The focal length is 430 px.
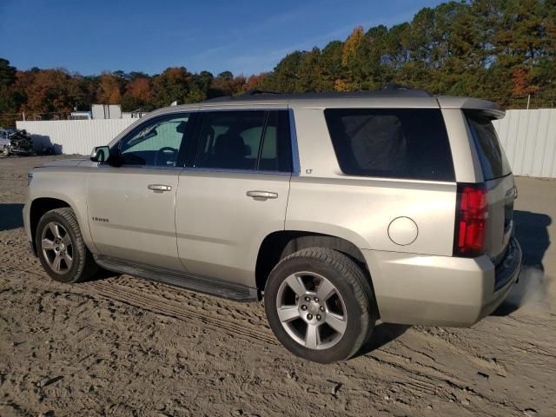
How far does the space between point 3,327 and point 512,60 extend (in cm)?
3450

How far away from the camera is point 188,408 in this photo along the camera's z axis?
265cm

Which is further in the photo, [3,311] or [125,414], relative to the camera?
[3,311]

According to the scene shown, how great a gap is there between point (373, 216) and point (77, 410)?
86.2 inches

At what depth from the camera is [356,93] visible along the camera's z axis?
330cm

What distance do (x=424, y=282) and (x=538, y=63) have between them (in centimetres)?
3353

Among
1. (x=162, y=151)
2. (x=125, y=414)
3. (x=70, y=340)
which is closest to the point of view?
(x=125, y=414)

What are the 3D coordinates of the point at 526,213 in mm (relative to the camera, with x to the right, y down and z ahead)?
(4582, 88, 7965)

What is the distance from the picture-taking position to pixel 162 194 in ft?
12.2

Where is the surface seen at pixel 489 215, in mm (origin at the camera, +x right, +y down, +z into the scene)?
(1334, 47, 2729)

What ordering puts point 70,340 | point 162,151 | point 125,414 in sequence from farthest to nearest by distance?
point 162,151, point 70,340, point 125,414

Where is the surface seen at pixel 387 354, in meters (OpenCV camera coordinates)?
(0.83, 1.10, 3.28)

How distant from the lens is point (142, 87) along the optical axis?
75.4 m

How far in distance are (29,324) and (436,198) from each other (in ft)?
11.3

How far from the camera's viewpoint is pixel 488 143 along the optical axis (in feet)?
10.2

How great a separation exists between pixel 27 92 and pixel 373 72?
53.8 metres

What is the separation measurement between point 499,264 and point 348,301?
3.65 feet

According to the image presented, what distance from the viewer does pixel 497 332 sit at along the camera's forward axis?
3.63 m

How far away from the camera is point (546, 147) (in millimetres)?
12656

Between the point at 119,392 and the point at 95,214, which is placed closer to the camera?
the point at 119,392

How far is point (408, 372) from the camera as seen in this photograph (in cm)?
305

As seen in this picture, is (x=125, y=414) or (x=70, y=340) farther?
(x=70, y=340)

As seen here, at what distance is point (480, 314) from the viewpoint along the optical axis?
9.05 feet
